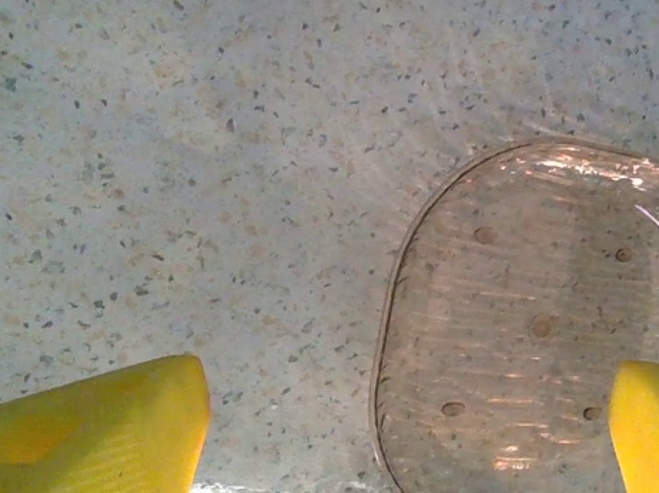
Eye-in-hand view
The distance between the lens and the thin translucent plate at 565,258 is 215 millimeters.
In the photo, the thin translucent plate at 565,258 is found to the right of the gripper.
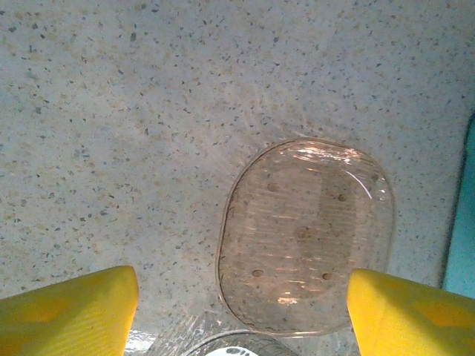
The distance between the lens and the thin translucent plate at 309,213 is 226 millimeters.
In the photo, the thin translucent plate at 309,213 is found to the right of the gripper.
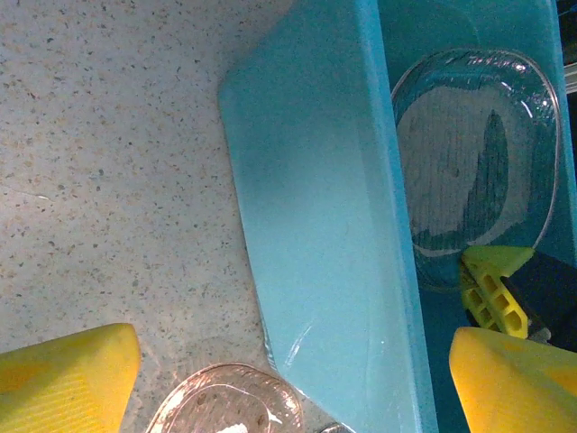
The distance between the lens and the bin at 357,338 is 191 millimeters.
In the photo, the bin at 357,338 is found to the right of the gripper.
